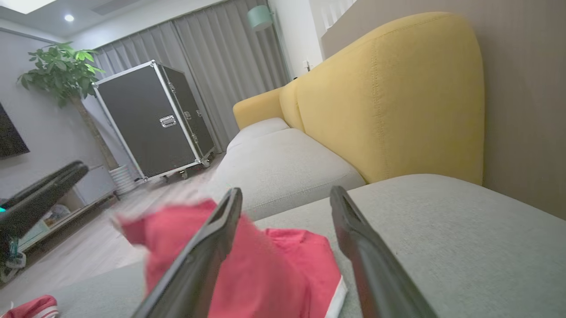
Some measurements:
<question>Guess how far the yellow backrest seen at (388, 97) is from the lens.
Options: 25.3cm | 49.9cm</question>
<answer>49.9cm</answer>
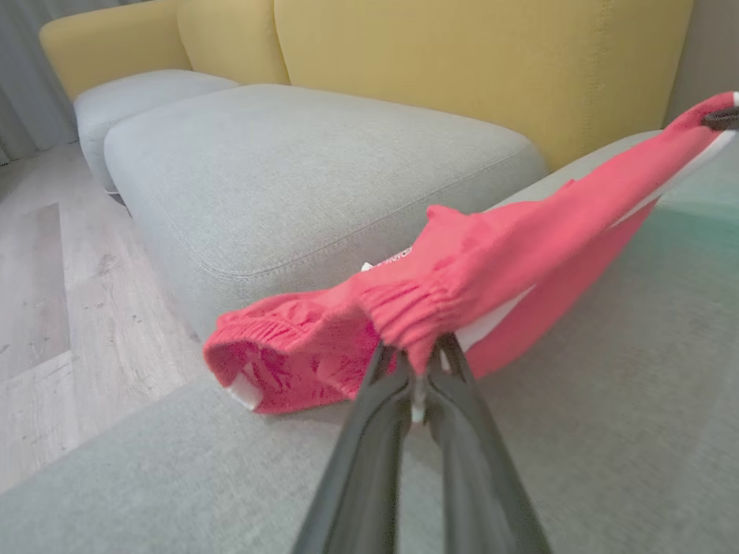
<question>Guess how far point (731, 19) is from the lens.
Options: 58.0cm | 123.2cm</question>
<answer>58.0cm</answer>
